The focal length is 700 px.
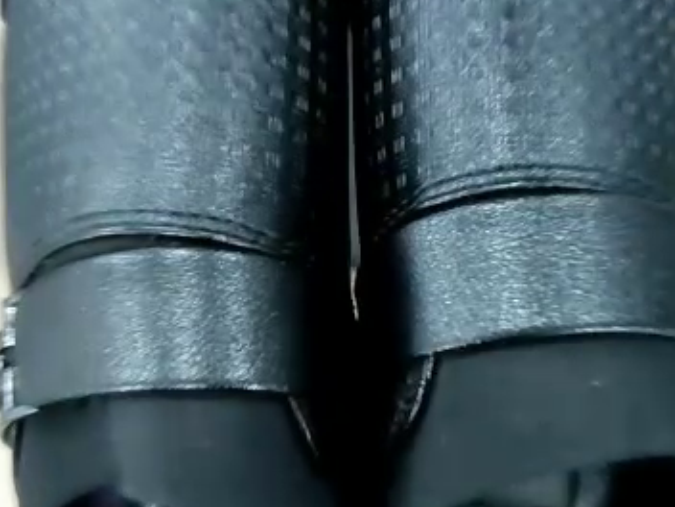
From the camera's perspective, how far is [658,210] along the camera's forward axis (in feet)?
0.339

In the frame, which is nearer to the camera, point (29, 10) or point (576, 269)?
point (576, 269)

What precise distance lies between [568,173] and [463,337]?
30 millimetres

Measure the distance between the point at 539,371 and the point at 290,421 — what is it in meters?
0.039

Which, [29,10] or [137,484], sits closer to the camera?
[137,484]

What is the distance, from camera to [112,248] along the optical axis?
10.6 cm

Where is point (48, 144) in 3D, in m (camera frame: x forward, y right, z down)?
(0.113, -0.050, -0.019)

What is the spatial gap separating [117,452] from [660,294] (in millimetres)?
86

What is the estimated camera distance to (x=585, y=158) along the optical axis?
0.103 m

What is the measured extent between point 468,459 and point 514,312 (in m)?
0.023

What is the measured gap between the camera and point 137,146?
109 mm

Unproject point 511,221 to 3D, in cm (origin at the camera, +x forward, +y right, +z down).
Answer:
(10.2, 2.6, -0.5)

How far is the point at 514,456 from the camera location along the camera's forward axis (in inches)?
3.73

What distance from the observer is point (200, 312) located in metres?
0.102

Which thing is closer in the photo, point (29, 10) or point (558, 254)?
point (558, 254)

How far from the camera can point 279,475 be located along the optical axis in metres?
0.102

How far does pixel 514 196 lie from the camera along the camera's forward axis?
10.3 cm

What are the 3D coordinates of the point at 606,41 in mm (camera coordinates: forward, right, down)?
(107, 45, -36)

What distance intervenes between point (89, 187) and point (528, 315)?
0.072 meters

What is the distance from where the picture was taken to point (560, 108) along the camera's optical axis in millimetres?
105
